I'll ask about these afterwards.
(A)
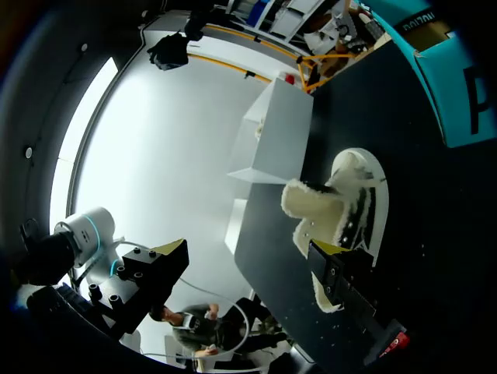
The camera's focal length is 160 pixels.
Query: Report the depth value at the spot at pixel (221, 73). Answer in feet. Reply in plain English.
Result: 5.4 feet from the camera.
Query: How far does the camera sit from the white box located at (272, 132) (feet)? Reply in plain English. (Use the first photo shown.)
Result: 1.3 feet.
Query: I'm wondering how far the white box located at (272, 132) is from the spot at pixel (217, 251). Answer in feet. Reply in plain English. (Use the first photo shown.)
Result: 4.9 feet
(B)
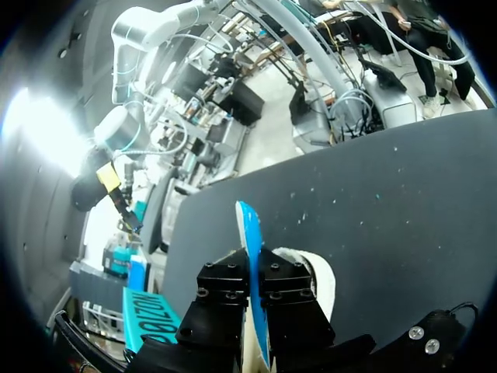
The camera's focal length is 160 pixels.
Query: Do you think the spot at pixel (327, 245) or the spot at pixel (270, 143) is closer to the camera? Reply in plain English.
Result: The spot at pixel (327, 245), by the look of it.
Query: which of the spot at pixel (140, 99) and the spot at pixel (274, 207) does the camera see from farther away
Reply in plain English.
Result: The spot at pixel (140, 99) sits farther back.
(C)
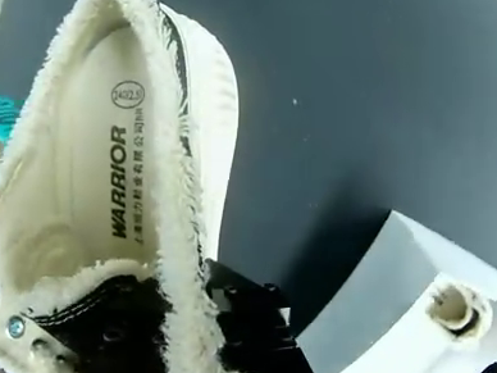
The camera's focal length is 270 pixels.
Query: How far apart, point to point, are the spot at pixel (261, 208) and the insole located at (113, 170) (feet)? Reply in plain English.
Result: Looks like 0.8 feet.
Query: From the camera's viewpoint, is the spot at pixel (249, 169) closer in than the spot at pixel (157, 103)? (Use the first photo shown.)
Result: yes
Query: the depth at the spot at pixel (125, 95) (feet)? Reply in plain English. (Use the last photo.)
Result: Roughly 0.3 feet.
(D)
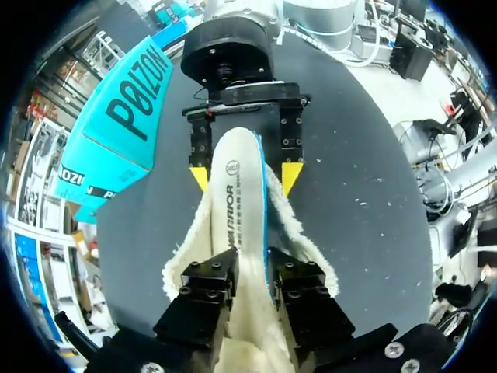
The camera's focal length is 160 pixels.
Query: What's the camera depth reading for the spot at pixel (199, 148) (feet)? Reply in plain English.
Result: 0.5 feet.
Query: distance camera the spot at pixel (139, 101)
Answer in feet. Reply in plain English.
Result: Close to 0.7 feet.
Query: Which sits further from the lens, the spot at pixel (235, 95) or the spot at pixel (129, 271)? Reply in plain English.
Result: The spot at pixel (129, 271), I'd say.
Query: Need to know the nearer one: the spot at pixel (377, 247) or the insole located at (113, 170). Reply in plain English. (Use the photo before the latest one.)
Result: Should be the insole located at (113, 170).
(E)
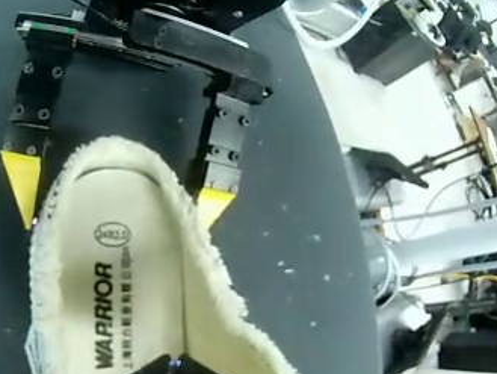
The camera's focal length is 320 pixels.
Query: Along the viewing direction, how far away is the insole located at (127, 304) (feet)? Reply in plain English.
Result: The camera is 0.4 feet from the insole located at (127, 304).
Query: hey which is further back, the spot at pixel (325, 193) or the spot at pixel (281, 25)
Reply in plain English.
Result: The spot at pixel (281, 25), by depth.
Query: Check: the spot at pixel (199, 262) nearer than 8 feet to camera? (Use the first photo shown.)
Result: yes
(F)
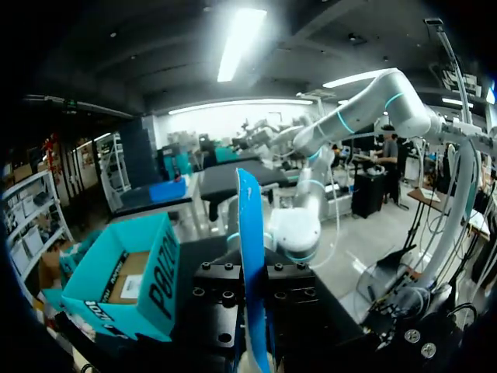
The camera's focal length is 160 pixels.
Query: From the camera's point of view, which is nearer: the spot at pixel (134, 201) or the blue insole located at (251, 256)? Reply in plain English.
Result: The closer one is the blue insole located at (251, 256).
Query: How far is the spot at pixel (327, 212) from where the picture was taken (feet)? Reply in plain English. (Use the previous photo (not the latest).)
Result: 0.9 feet or so.
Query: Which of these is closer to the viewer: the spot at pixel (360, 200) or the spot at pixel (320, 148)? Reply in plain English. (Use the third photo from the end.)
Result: The spot at pixel (360, 200) is nearer the lens.
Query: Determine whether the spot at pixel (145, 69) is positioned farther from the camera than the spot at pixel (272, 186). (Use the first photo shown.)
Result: yes
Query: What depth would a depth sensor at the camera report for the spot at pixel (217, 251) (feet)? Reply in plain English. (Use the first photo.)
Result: 5.2 feet from the camera.
